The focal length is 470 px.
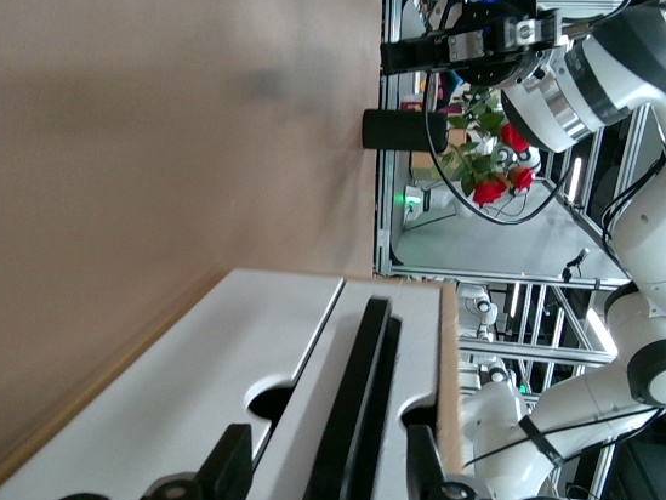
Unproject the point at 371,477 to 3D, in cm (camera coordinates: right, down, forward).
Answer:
(1.7, 10.0, 20.1)

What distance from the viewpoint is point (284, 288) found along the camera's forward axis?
39.7 cm

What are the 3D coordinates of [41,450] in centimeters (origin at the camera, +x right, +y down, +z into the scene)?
(-14.0, 9.7, 22.9)

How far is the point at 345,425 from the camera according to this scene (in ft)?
0.667

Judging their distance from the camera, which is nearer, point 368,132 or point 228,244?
point 228,244

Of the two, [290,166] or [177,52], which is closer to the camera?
[177,52]

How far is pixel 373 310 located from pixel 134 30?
0.731 ft

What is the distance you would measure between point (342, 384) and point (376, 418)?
2.7cm

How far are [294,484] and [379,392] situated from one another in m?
0.073

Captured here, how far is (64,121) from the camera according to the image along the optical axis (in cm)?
24.6

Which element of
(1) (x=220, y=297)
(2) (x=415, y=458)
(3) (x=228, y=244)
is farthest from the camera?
(3) (x=228, y=244)

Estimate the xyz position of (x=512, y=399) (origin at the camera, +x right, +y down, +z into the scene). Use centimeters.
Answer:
(33.6, 28.1, 85.0)

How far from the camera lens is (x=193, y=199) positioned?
15.03 inches

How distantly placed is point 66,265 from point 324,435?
163mm

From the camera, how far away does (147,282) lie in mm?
327

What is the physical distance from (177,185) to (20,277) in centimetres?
14.7

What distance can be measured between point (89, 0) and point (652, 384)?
66.0 centimetres

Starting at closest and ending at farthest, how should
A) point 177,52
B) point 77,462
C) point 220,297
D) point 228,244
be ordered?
point 77,462 < point 177,52 < point 220,297 < point 228,244

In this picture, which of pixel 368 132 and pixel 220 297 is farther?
pixel 368 132

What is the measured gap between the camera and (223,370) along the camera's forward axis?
0.948 ft

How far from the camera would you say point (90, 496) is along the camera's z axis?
0.366 ft

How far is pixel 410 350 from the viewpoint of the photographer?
0.302 metres

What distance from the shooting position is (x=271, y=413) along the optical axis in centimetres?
25.7
